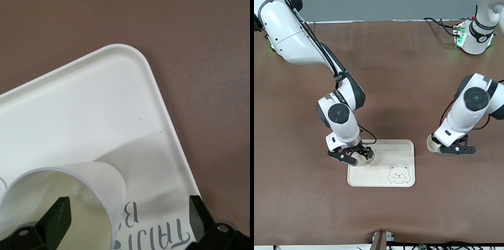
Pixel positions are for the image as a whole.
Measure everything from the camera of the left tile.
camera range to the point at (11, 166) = 9 in.
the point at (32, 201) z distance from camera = 6 in.
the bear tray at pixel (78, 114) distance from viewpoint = 8 in.
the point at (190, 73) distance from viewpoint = 7 in.
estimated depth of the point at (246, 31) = 7 in.
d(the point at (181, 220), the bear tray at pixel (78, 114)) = 6 in.
